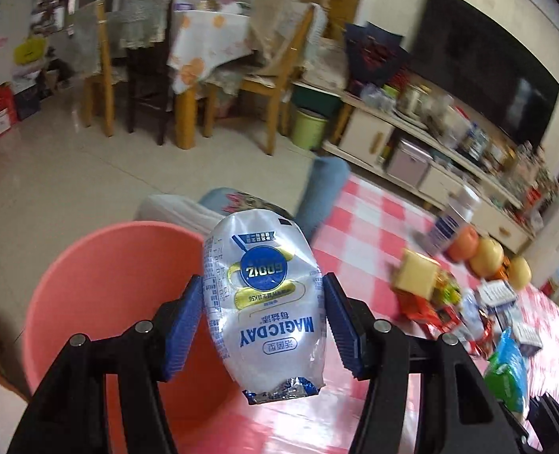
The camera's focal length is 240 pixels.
the pink bin located at (107, 300) camera distance = 221 mm
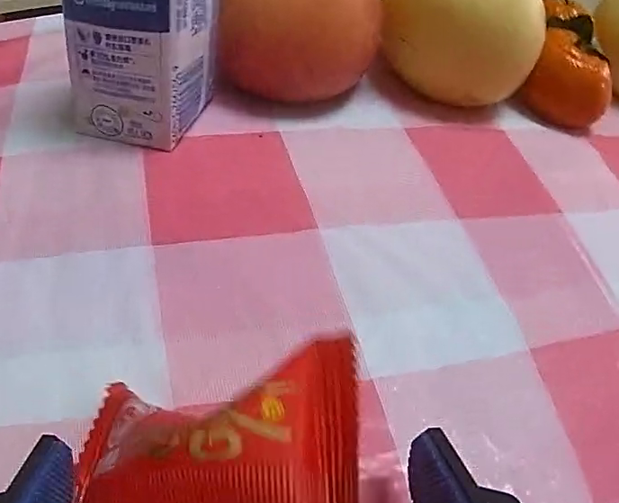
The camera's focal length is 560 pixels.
the checked tablecloth located at (159, 215) camera distance = 180 mm
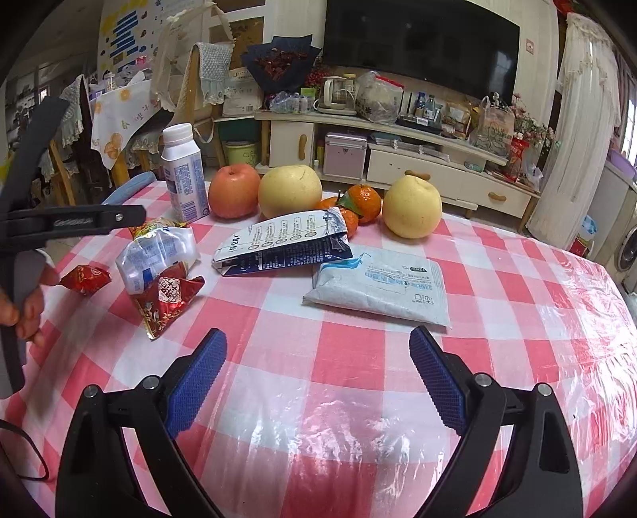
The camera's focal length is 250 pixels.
the blue-white pouch located at (283, 243) camera distance = 225 mm
